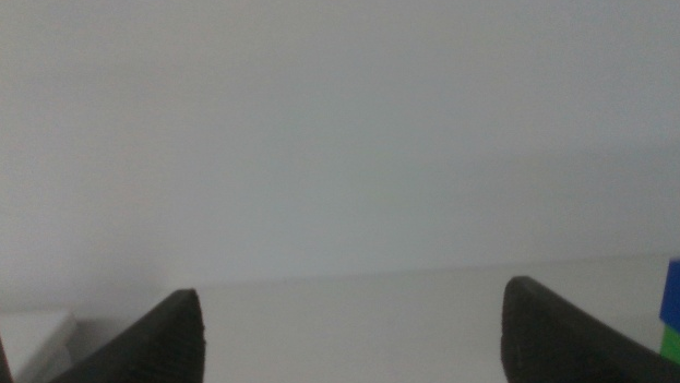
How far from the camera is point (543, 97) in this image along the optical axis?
2.004ft

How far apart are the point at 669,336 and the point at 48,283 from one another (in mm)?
675

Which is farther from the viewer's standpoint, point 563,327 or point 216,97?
point 216,97

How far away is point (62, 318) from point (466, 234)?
0.52 m

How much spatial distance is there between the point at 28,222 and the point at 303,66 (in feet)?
1.28

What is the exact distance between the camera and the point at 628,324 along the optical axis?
532 millimetres

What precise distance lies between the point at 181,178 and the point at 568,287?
495 mm

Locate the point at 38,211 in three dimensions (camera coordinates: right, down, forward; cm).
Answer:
(-37.0, 2.4, 61.0)

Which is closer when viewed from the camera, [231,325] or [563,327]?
[563,327]

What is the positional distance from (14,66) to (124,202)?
194mm

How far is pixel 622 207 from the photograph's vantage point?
0.66 m

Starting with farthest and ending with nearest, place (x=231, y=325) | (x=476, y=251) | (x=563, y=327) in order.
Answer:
(x=476, y=251) > (x=231, y=325) > (x=563, y=327)

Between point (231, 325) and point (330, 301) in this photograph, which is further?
point (330, 301)

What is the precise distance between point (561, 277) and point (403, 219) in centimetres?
21.5

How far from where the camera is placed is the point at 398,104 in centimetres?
60.0

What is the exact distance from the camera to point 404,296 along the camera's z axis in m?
0.61

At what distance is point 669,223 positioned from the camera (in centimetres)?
67.6

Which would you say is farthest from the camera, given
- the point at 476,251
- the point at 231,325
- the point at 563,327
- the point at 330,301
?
the point at 476,251

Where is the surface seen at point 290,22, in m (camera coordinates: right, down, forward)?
(-0.056, -0.194, 0.568)

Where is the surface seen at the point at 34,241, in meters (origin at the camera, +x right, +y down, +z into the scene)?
(-0.382, 0.063, 0.621)

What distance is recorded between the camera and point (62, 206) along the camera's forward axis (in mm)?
610

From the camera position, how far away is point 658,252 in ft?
2.25

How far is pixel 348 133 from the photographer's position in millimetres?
606
